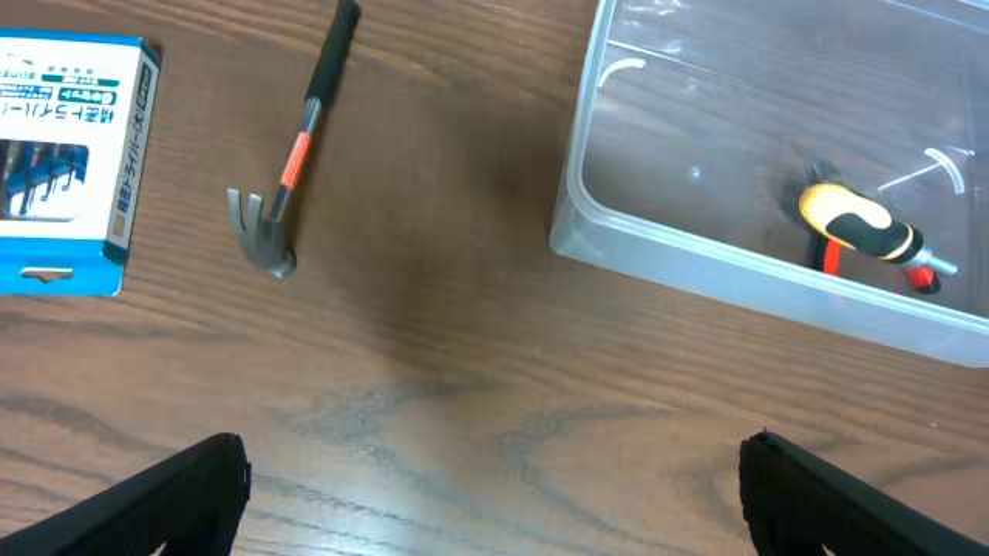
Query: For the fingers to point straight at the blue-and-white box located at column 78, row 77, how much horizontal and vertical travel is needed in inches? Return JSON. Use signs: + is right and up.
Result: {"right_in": -9.2, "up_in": 2.0}
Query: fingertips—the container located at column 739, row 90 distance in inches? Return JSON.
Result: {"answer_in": 13.9}
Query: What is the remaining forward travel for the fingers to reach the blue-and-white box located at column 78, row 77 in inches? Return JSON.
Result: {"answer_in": 8.9}
